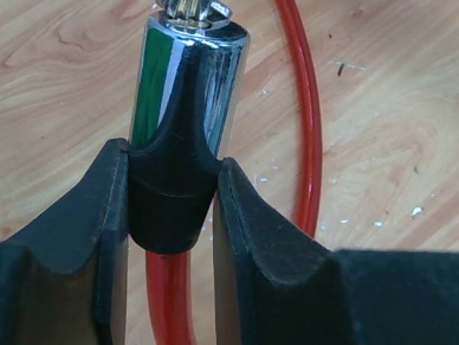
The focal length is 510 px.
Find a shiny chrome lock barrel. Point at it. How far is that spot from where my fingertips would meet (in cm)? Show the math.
Where the fingertips would meet: pixel (181, 165), depth ≈ 14.9 cm
Shiny chrome lock barrel: pixel (194, 53), depth ≈ 11.0 cm
Forward = object depth − fingertip depth = 11.0 − 14.9 = -3.9 cm
Right of the fingertips ≈ 0.3 cm
Down from the fingertips ≈ -2.9 cm
Straight-line distance = √(forward² + right² + down²) = √((-3.9)² + 0.3² + (-2.9)²) = 4.9 cm
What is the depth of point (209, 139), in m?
0.119
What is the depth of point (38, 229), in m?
0.091
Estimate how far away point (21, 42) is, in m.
0.348
